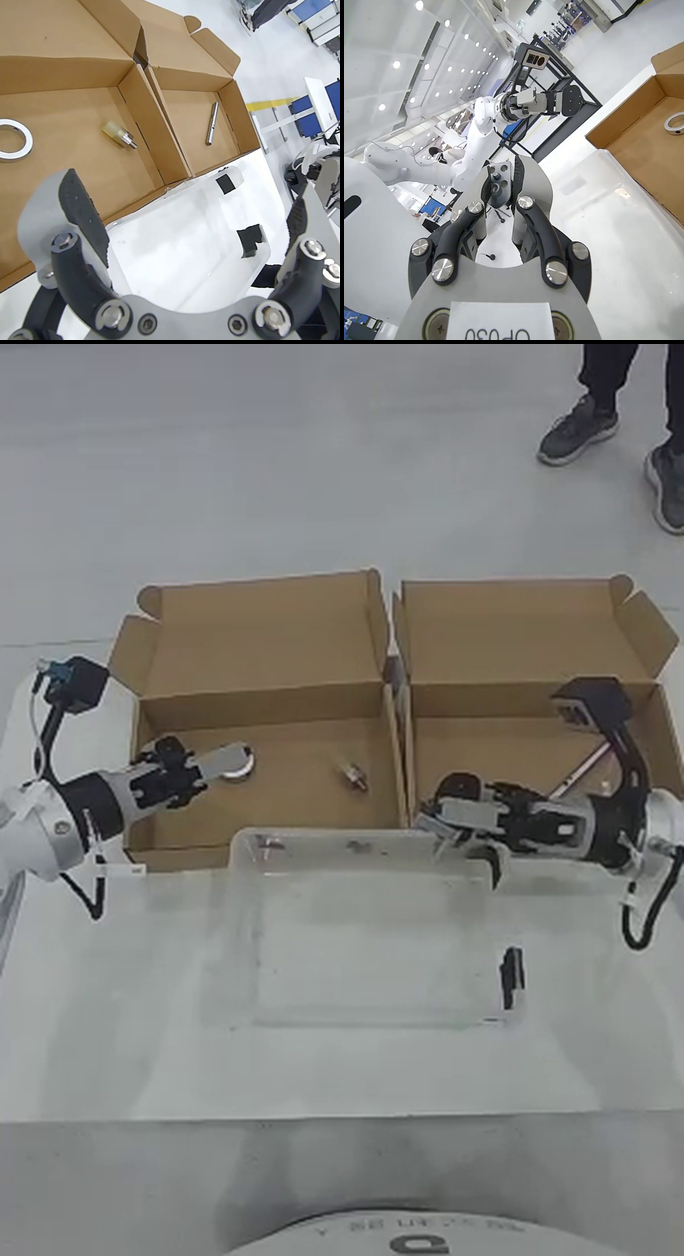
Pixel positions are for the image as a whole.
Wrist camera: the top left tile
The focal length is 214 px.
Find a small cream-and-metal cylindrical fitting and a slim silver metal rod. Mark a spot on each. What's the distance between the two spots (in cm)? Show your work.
Small cream-and-metal cylindrical fitting: at (118, 135), depth ~ 34.2 cm
Slim silver metal rod: at (212, 124), depth ~ 54.5 cm
Offset across the image ~ 18.3 cm
Depth offset = 54.5 - 34.2 = 20.3 cm
Total distance = sqrt(offset across the image**2 + depth offset**2) = sqrt(18.3**2 + 20.3**2) = 27.3 cm
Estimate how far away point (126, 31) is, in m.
0.334
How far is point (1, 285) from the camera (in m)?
0.196
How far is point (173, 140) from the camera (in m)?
0.358
